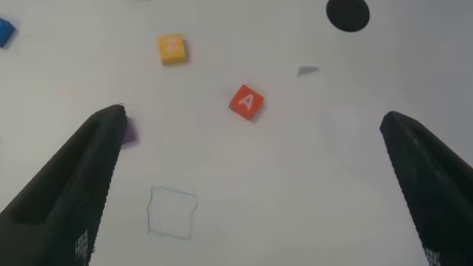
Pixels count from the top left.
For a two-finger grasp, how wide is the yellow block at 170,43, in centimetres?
3.0cm
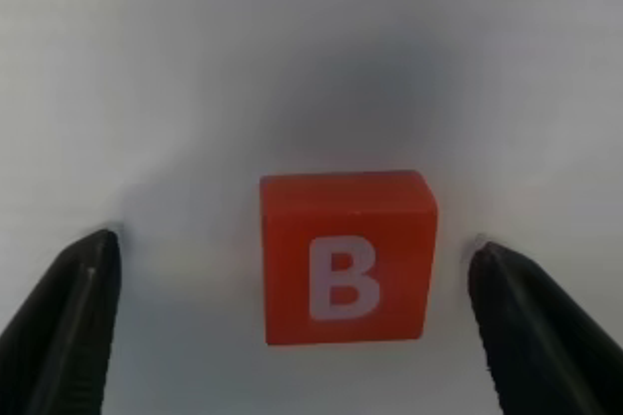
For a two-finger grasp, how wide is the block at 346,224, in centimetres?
2.9cm
